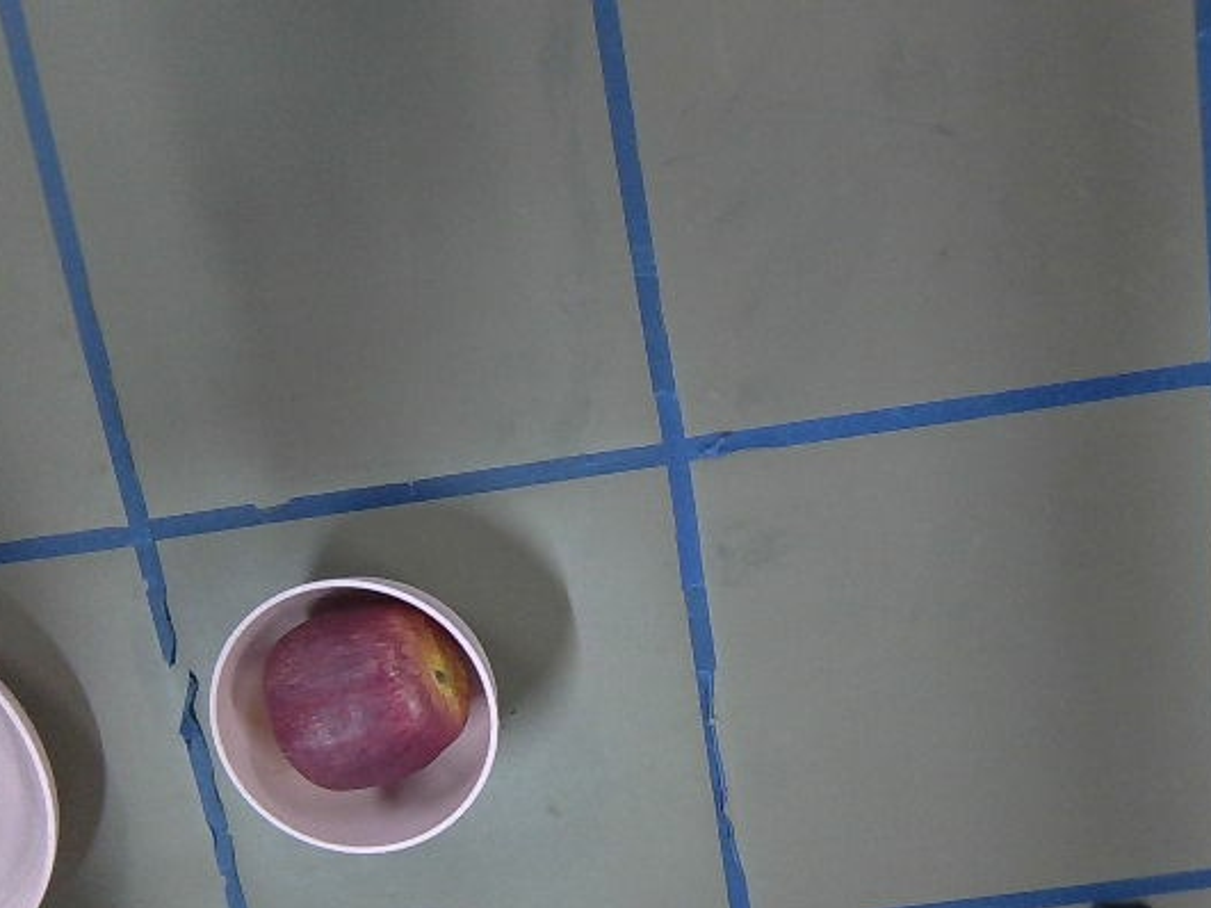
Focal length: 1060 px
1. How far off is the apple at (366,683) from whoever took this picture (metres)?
0.426
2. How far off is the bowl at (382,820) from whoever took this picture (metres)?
0.472
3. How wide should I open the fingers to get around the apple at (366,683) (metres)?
0.081
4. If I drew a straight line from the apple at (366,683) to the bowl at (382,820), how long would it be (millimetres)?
81
